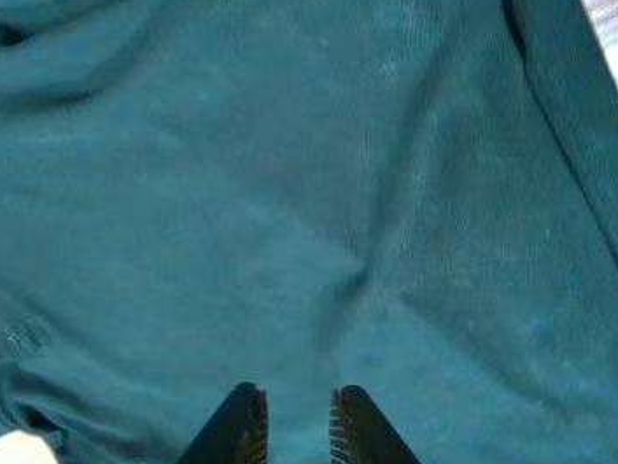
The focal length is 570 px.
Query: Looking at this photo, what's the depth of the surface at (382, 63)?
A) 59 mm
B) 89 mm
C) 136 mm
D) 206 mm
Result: D)
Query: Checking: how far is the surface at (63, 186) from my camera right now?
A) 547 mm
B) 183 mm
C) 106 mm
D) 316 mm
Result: D)
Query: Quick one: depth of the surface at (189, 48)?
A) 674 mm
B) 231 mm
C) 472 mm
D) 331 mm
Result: B)
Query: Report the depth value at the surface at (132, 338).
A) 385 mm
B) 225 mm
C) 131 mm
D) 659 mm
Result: A)
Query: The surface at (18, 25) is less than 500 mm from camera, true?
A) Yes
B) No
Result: A)
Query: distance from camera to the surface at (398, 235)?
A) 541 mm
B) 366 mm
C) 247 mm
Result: C)
